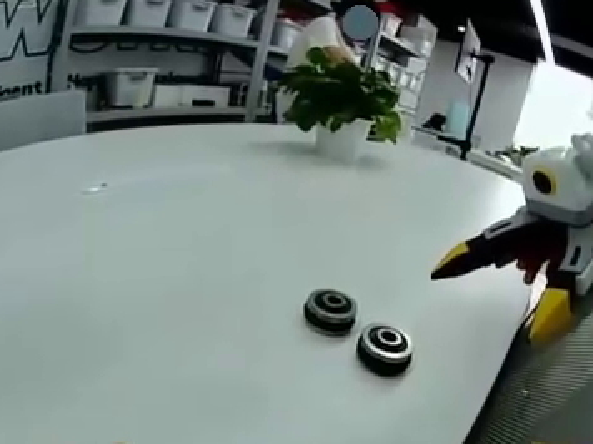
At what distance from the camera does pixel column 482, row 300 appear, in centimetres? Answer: 36.2 centimetres.
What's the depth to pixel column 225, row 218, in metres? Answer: About 0.460 metres from the camera.
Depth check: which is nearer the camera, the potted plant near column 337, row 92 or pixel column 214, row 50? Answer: The nearer one is the potted plant near column 337, row 92.
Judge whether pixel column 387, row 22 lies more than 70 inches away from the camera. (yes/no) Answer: Yes.
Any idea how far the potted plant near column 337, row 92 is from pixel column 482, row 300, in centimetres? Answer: Estimated: 69.1 centimetres.
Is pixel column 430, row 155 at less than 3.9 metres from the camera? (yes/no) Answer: Yes.
